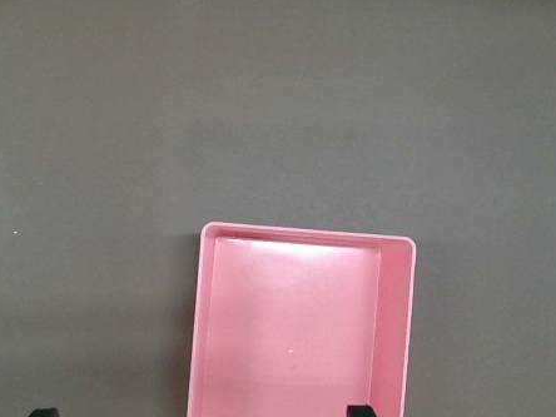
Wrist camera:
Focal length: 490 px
Question: What's the depth to the pink bin @ 393,312, in cm?
Answer: 58.9 cm

Question: Tell me the distance from the viewpoint to pixel 542,165. [cm]
Answer: 67.1 cm

Question: Please tell me the depth of pixel 336,338 as seen from the camera. [cm]
Answer: 63.4 cm

Question: What is the distance between the camera and pixel 427,249, in cm?
Answer: 65.2 cm

Question: i need the depth for pixel 73,168
[cm]
Answer: 62.5 cm

Question: If you measured straight from the pink bin @ 393,312 to pixel 336,338 with a ruler, what would you get, in cm?
Answer: 9.0 cm

Question: depth of pixel 82,221
[cm]
Answer: 62.1 cm

Question: Depth to pixel 216,54, please. [cm]
Answer: 65.1 cm

